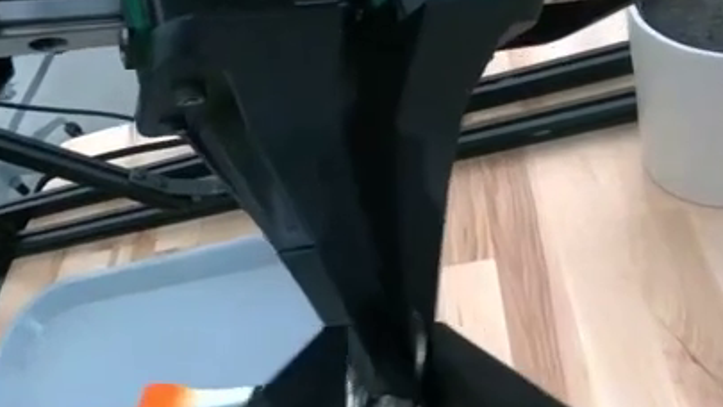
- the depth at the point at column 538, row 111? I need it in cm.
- approximately 50.2 cm
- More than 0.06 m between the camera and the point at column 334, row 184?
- yep
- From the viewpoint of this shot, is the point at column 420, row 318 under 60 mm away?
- nope
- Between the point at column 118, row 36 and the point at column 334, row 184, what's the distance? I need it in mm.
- approximately 49 mm
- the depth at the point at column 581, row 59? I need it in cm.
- approximately 52.9 cm
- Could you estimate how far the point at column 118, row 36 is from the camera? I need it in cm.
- approximately 10.7 cm
